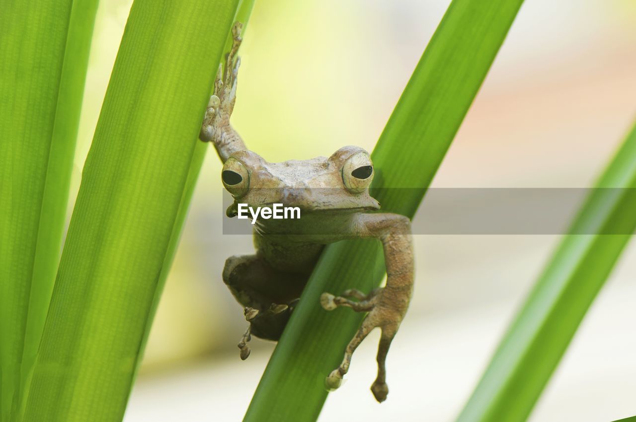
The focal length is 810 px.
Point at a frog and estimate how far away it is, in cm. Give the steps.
Location: (308, 233)
Edges: (217, 73), (387, 393)
Span in pixels = √((387 − 217)² + (393 − 73)²) = 362 px
Real span ≈ 4.8 cm
Depth = focal length × real span / span in pixels = 810 × 4.8 / 362 = 10.7 cm
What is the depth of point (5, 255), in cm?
9.9
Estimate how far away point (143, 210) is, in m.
0.090
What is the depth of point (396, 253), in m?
0.108
